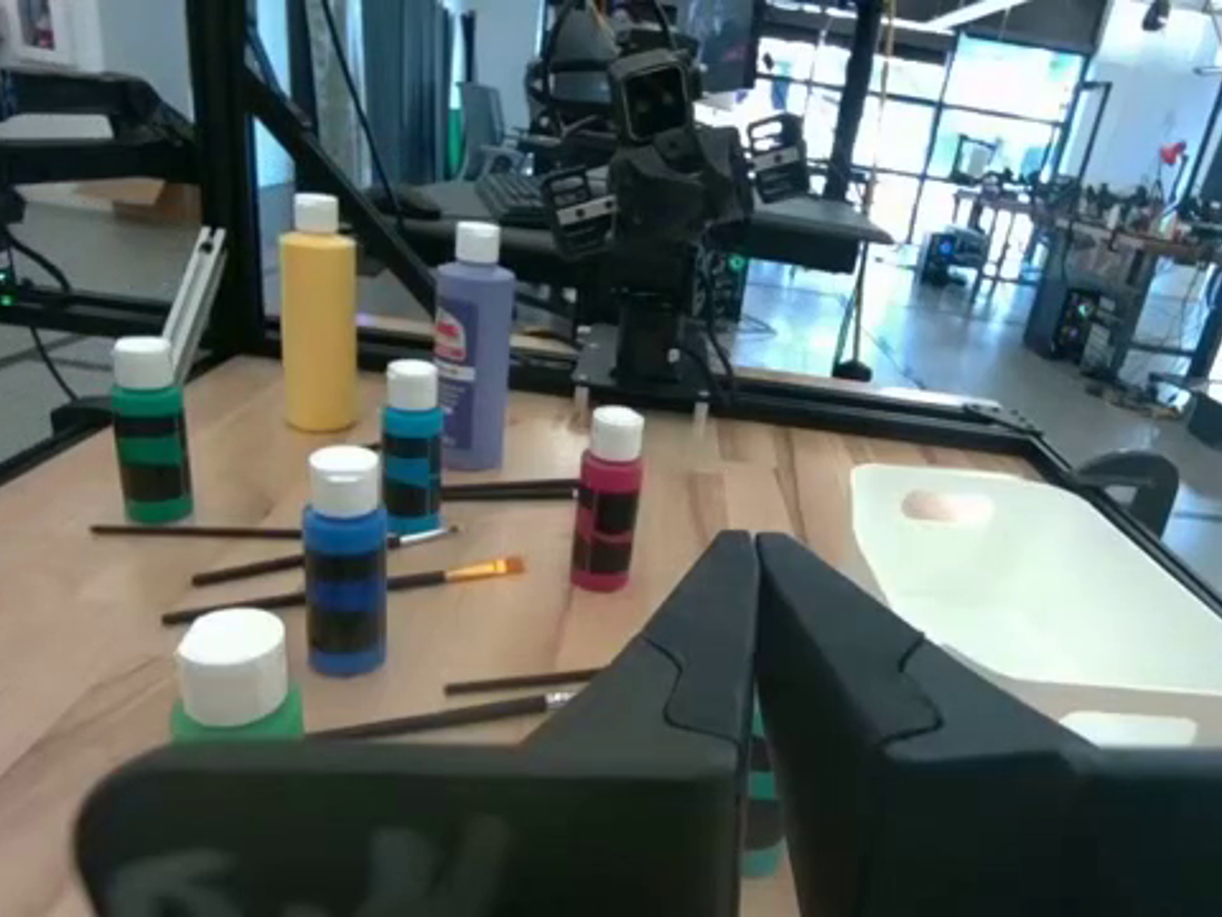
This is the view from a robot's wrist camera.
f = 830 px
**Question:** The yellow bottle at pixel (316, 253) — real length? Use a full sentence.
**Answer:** Judging from the image, the yellow bottle at pixel (316, 253) is about 6 inches long.

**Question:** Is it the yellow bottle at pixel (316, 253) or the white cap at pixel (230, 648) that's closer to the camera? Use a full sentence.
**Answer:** Looking at the yellow bottle at pixel (316, 253) and the white cap at pixel (230, 648), what sits nearer the lens is the white cap.

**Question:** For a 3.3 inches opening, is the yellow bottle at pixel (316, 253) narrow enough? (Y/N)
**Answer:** Y

